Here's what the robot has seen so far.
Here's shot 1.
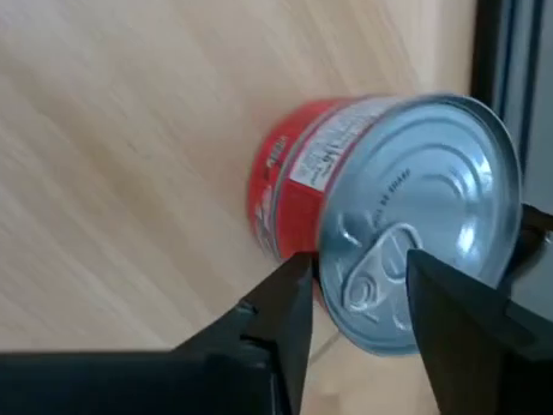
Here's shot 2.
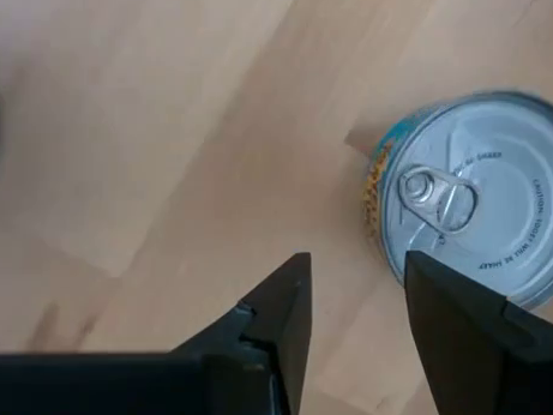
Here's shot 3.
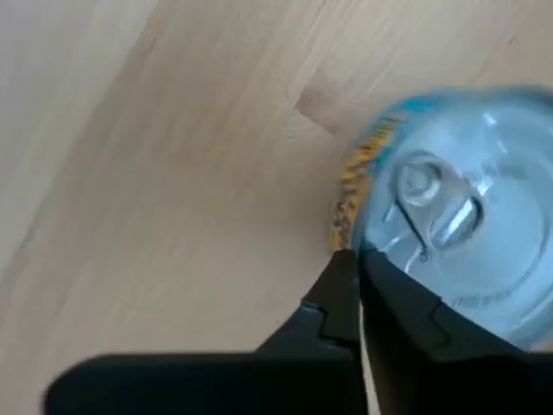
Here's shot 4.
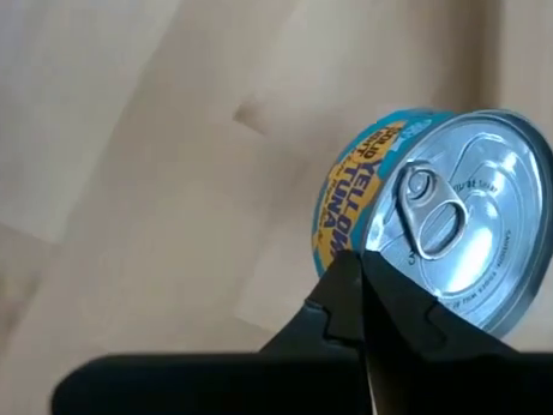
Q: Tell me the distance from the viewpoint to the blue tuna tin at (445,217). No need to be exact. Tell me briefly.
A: About 12 cm from the camera.
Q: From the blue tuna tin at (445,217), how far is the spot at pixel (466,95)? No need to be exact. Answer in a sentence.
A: The distance is about 14 cm.
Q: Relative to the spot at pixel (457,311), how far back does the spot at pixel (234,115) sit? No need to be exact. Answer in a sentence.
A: The spot at pixel (234,115) is 8 cm farther back.
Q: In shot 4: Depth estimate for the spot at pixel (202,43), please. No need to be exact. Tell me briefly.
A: Approximately 20 cm.
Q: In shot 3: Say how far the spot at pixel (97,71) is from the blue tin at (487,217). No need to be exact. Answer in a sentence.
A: The distance is about 12 cm.
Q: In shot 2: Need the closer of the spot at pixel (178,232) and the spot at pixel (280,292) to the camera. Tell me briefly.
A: The spot at pixel (280,292), by the look of it.
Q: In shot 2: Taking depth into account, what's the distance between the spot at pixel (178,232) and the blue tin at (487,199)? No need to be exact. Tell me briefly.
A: Best guess: 12 cm.
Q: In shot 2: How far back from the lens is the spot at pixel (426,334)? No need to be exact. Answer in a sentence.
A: It's roughly 9 cm from the lens.
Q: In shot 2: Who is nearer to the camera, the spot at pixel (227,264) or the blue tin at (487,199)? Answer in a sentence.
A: That's the blue tin at (487,199).
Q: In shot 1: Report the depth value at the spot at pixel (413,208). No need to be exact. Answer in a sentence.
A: The depth is 12 cm.
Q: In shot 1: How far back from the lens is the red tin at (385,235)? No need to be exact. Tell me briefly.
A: Approximately 12 cm.
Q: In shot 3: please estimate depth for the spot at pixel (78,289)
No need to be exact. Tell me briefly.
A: Maybe 13 cm.
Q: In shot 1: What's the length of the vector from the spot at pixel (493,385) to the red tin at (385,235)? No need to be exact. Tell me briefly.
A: Roughly 6 cm.
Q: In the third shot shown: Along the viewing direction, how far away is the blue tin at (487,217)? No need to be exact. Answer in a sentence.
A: That's 12 cm.
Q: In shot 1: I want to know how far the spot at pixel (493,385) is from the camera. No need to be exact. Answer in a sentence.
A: I'd say 6 cm.
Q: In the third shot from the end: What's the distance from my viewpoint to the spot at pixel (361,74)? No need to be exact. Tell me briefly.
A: Somewhere near 16 cm.
